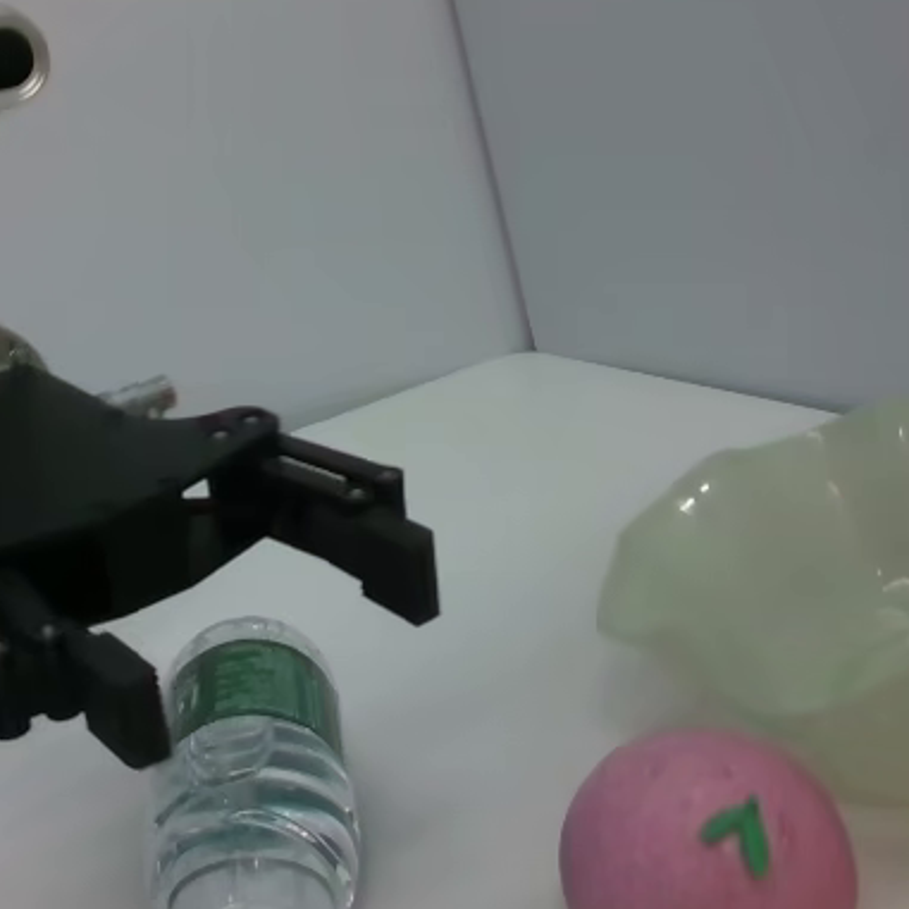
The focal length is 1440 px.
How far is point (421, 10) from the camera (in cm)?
87.9
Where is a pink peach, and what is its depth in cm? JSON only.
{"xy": [707, 852], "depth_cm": 32.4}
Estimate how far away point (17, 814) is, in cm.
52.2
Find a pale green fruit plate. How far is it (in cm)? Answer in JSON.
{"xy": [864, 588], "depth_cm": 50.1}
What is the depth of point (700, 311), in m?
0.765
